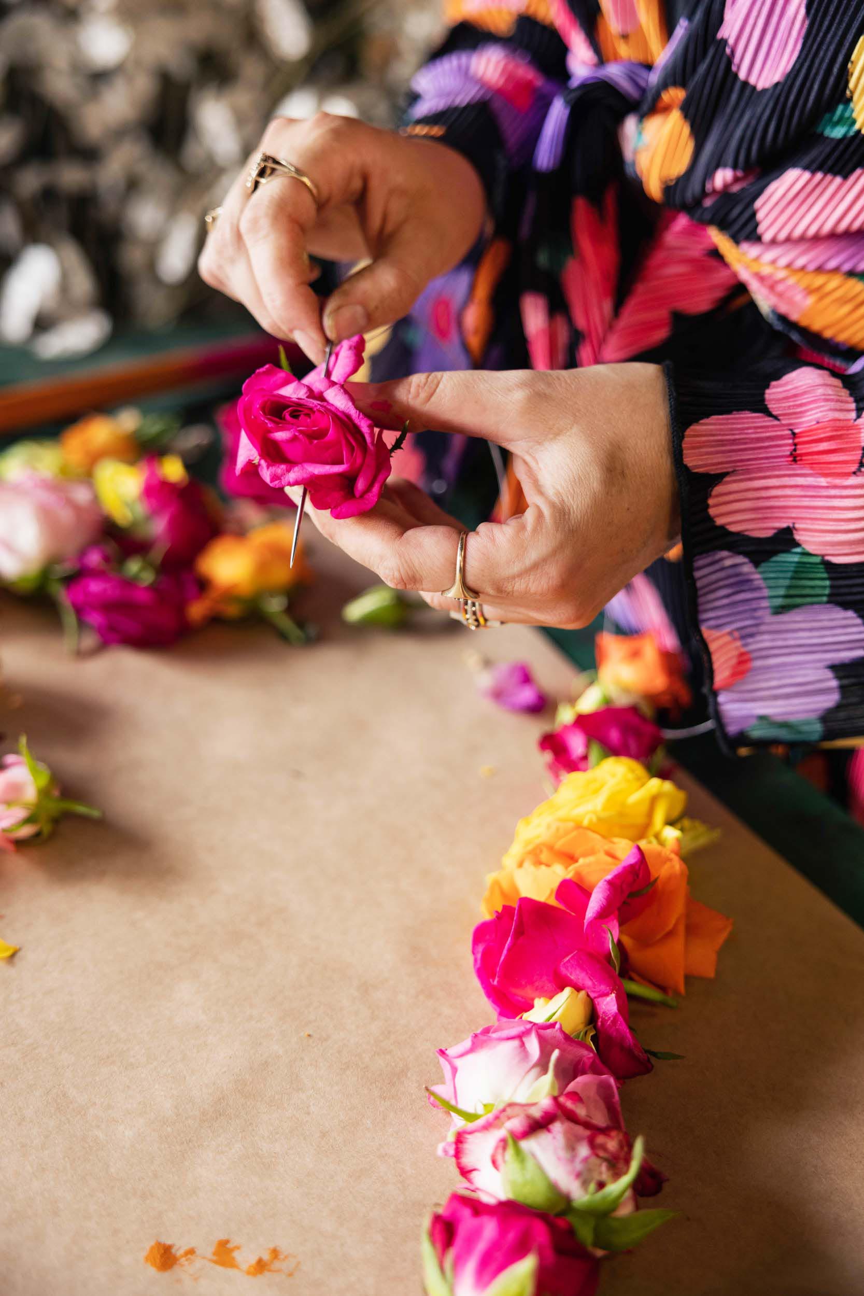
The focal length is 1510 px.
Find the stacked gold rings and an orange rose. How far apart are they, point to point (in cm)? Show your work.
Stacked gold rings: at (466, 594), depth ≈ 32.6 cm
Orange rose: at (641, 937), depth ≈ 32.3 cm
Difference across the image ≈ 8.3 cm
Depth difference = 32.6 − 32.3 = 0.3 cm
Total distance = √(difference across the image² + depth difference²) = √(8.3² + 0.3²) = 8.3 cm
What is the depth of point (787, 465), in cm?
34.2
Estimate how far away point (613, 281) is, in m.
0.41
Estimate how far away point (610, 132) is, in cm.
40.0
